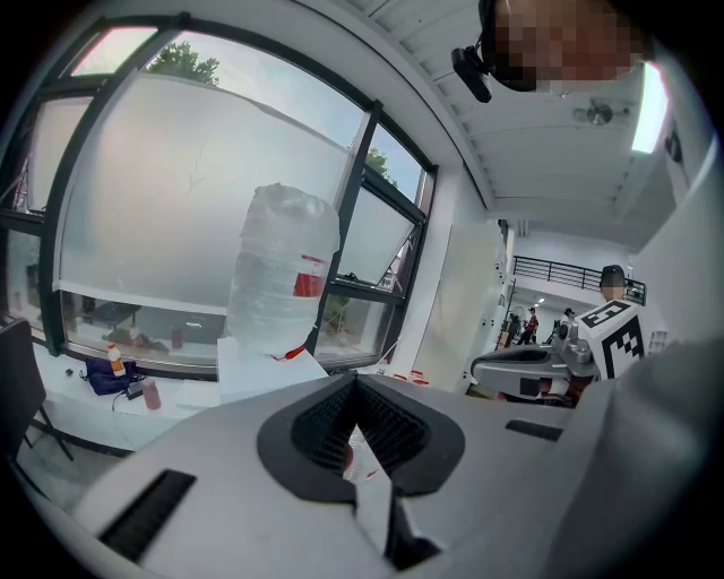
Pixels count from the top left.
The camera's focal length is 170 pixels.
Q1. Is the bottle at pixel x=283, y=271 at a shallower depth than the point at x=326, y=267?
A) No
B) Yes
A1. B) Yes

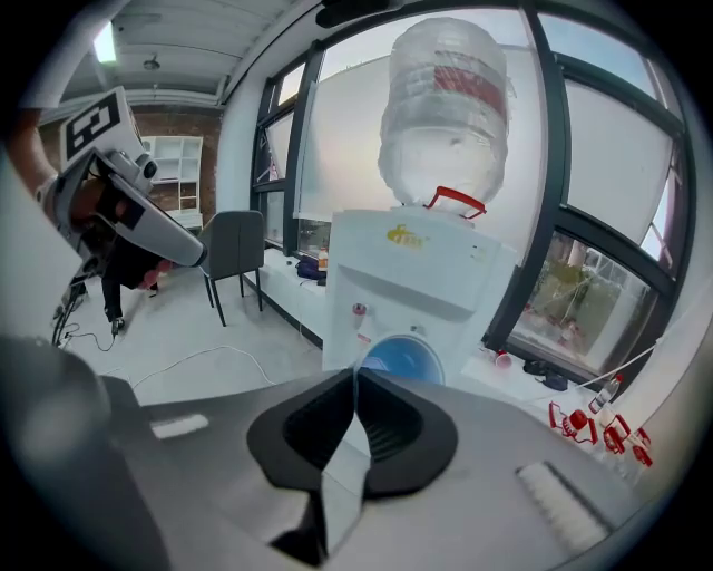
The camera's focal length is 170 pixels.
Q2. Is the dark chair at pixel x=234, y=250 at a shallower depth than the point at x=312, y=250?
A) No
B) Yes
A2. B) Yes

